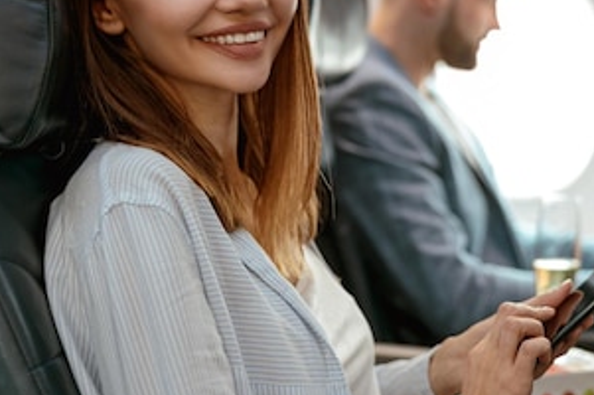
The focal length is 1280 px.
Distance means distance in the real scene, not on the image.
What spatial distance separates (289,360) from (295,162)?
0.32 metres

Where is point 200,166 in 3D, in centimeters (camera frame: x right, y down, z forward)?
(-9, -3, 127)

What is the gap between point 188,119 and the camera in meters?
1.31

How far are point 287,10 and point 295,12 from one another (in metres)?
0.08

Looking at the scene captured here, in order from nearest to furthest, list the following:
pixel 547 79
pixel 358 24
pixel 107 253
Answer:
1. pixel 107 253
2. pixel 358 24
3. pixel 547 79

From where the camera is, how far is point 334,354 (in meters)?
1.27

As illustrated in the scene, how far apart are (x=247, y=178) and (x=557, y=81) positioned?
282 centimetres

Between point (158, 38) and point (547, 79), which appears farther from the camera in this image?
point (547, 79)

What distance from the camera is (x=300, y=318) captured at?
1264mm

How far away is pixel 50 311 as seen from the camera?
49.4 inches

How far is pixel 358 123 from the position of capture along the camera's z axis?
2.64 metres

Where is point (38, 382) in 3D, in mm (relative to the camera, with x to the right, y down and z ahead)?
(-242, 174, 1229)

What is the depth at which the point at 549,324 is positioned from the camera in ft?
4.64

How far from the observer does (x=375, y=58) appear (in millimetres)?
2804

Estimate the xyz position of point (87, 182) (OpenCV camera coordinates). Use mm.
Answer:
(-195, -14, 1219)

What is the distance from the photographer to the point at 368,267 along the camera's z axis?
2.63 metres

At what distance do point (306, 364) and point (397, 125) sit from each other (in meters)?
1.45

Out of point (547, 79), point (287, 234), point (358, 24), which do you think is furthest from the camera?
point (547, 79)

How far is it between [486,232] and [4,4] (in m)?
1.91

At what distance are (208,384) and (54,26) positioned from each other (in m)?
0.37

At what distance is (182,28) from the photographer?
1.28 meters

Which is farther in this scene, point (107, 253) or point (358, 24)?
point (358, 24)

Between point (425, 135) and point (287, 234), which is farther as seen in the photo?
point (425, 135)
